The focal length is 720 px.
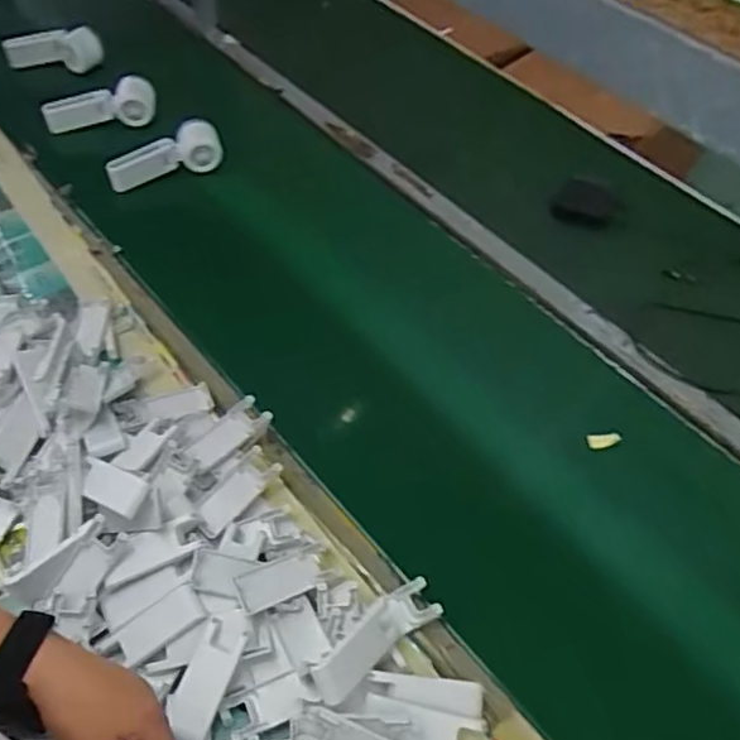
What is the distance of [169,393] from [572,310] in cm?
52.4

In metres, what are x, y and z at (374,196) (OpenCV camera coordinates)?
(0.003, -0.260, 1.135)

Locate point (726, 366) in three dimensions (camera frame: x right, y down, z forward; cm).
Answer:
(44.1, 0.0, 95.2)

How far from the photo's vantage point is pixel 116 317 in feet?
2.883

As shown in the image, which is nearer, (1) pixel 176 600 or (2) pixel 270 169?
(1) pixel 176 600

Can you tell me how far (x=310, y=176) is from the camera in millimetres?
1138

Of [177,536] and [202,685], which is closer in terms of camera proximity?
[202,685]

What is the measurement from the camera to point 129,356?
83.3 cm

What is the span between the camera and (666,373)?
0.906 meters

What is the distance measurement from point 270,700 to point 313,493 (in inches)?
8.94

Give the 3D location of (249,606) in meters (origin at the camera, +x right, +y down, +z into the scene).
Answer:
(-0.109, 0.214, 0.631)

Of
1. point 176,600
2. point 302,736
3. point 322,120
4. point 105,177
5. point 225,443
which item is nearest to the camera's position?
point 302,736

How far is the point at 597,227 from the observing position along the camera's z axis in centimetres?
108.2

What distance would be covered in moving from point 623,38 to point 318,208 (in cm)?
84.4

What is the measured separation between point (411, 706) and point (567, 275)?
68.3 cm

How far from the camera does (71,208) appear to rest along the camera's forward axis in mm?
1017

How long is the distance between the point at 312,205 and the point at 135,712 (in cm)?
82.1

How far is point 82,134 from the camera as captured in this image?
1133mm

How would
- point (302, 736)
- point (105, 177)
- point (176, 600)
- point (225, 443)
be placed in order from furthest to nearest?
1. point (105, 177)
2. point (225, 443)
3. point (176, 600)
4. point (302, 736)

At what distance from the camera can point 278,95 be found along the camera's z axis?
1.246 meters

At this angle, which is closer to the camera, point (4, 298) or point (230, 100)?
point (4, 298)

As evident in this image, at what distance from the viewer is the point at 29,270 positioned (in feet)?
3.026
